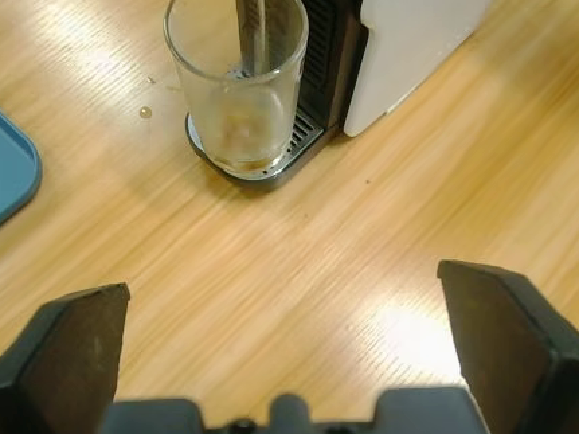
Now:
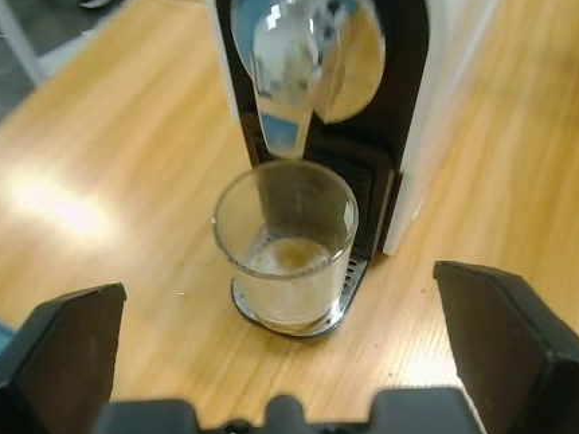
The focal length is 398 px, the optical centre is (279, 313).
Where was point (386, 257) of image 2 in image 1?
[346, 138]
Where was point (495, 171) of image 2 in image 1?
[482, 93]
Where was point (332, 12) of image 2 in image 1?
out of view
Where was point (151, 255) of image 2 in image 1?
[124, 64]
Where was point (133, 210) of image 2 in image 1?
[121, 13]
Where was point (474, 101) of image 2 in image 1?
[496, 20]
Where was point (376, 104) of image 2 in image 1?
out of view
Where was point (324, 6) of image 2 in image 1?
out of view
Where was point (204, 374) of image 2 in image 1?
[141, 189]
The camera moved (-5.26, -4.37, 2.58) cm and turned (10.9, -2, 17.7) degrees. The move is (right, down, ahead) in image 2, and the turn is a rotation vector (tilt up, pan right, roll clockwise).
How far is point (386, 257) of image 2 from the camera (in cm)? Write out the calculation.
Match in image 1: (346, 138)
Lens distortion: small
Without the rotation = (346, 138) rotated by (-10.9, 2, -17.7) degrees = (313, 208)
Parallax in x = 313 - 386 = -73 px
Pixels from centre = 313 - 279 = 34 px
Depth = (focal length * move right - pixels from centre * move ahead) / parallax = (398 * (-5.26) - 34 * 2.58) / (-73) = (-2093.48 - 87.72) / (-73) = -2181.2 / (-73) = 29.9 cm
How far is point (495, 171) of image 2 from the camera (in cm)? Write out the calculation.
Match in image 1: (482, 93)
Lens distortion: small
Without the rotation = (482, 93) rotated by (-10.9, 2, -17.7) degrees = (420, 133)
Parallax in x = 420 - 495 = -75 px
Pixels from centre = 420 - 279 = 141 px
Depth = (focal length * move right - pixels from centre * move ahead) / parallax = (398 * (-5.26) - 141 * 2.58) / (-75) = (-2093.48 - 363.78) / (-75) = -2457.26 / (-75) = 32.8 cm
